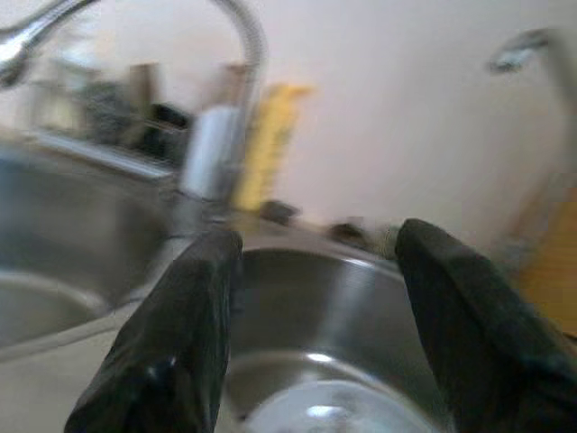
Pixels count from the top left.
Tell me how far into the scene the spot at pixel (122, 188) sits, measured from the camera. Its depth is about 469 mm.
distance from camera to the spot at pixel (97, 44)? Around 505 mm.
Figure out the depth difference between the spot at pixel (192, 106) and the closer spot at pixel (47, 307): About 85 mm.
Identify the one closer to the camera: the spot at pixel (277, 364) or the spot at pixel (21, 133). Going with the spot at pixel (277, 364).
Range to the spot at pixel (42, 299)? I'd say 458 mm.
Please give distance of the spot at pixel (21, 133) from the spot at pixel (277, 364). Somewhere around 504 mm.
